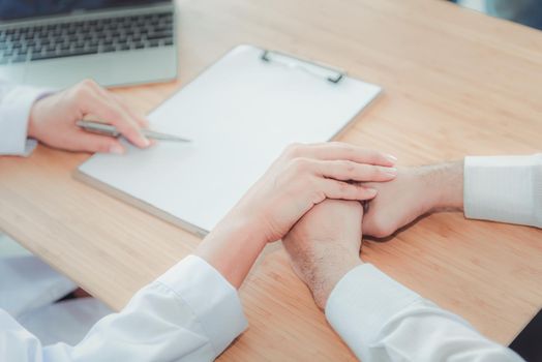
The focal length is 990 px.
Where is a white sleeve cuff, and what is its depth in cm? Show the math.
Location: (208, 299)
Edges: (179, 262), (236, 336)
Apparent size = sqrt((236 - 179)^2 + (336 - 262)^2) = 93 px
True size ≈ 9.5 cm
Depth = focal length * true size / apparent size = 990 * 9.5 / 93 = 101.1 cm
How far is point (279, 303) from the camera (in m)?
1.024
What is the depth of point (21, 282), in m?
1.256
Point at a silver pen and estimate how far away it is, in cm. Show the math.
Location: (116, 133)
Edges: (76, 123), (189, 140)
Apparent size = sqrt((189 - 76)^2 + (140 - 123)^2) = 114 px
True size ≈ 14.0 cm
Depth = focal length * true size / apparent size = 990 * 14.0 / 114 = 121.6 cm
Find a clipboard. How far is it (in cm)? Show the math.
Location: (228, 134)
Edges: (112, 194), (343, 72)
Apparent size = sqrt((343 - 112)^2 + (194 - 72)^2) = 261 px
True size ≈ 31.5 cm
Depth = focal length * true size / apparent size = 990 * 31.5 / 261 = 119.5 cm
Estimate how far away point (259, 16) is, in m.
1.402
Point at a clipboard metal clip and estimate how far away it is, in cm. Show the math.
Location: (305, 65)
Edges: (262, 54), (344, 77)
Apparent size = sqrt((344 - 262)^2 + (77 - 54)^2) = 85 px
True size ≈ 11.0 cm
Depth = focal length * true size / apparent size = 990 * 11.0 / 85 = 128.1 cm
